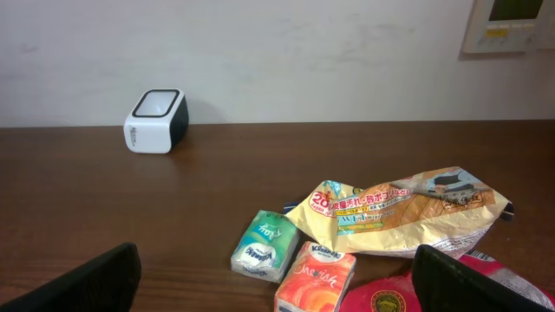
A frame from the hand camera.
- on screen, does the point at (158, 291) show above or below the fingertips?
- Below.
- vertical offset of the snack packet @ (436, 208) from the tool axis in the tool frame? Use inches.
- Down: 2.3 in.
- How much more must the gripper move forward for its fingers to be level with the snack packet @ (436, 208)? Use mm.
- About 110 mm.
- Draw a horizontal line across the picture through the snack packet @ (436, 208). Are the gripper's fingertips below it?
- Yes.
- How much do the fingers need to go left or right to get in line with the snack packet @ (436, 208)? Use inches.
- Right: 4.9 in.
